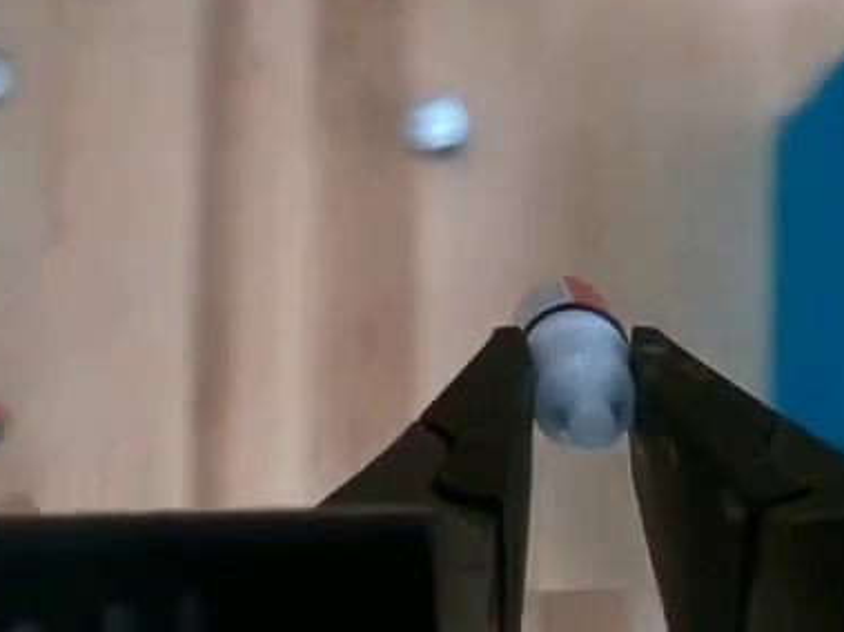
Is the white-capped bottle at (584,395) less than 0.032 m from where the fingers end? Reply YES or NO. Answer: YES
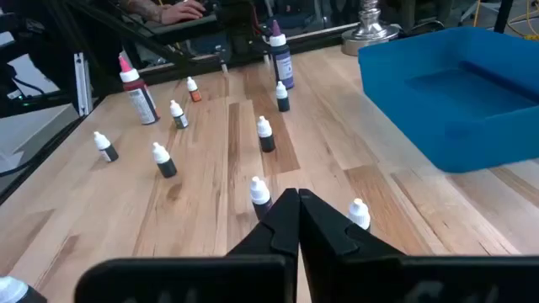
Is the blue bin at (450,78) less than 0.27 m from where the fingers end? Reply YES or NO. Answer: NO
